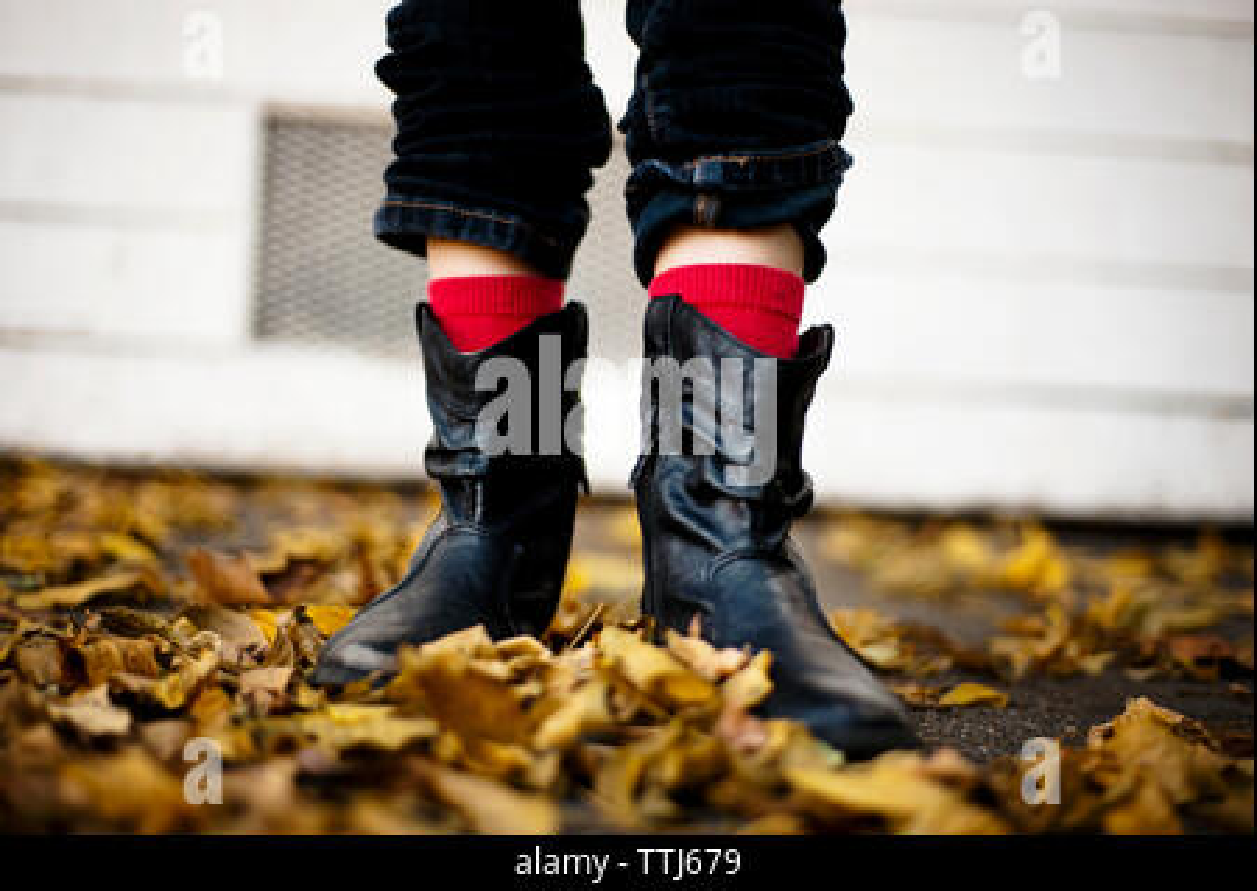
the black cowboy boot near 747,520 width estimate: 10.7 cm
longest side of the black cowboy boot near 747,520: 30.3 cm
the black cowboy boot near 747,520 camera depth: 91.7 cm
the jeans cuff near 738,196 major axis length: 13.2 cm
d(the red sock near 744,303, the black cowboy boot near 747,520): 14.0 cm
